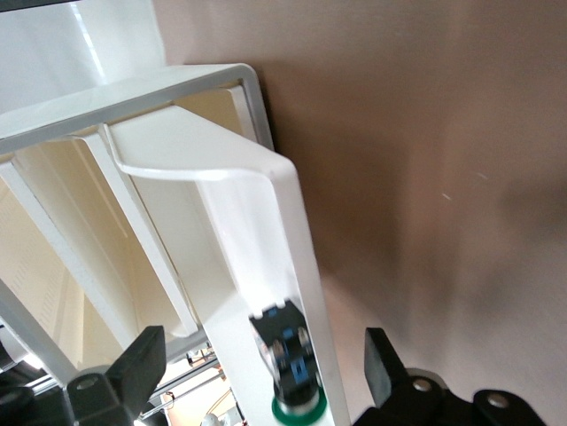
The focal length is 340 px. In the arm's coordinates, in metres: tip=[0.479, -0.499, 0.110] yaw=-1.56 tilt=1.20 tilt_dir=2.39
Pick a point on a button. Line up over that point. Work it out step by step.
Button: at (288, 363)
Going straight down, the gripper lands at: (318, 316)
Error right in the picture ≈ 0.000 m
Error up in the picture ≈ -0.041 m
Picture right, in the arm's axes = (cos(yaw), sin(yaw)) = (cos(-1.56), sin(-1.56)) = (0.011, -1.000)
Picture up, in the arm's axes = (-sin(yaw), cos(yaw)) = (1.000, 0.011)
Move = error right * picture right + error up * picture up = 0.000 * (0.011, -1.000) + (-0.041) * (1.000, 0.011) = (-0.041, 0.000) m
New position = tip + move = (0.479, -0.499) + (-0.041, 0.000) = (0.438, -0.499) m
Length of the move = sqrt((-0.041)^2 + 0.000^2) = 0.041 m
Lined up before moving (within 0.02 m)? 0.041 >= 0.02, so no
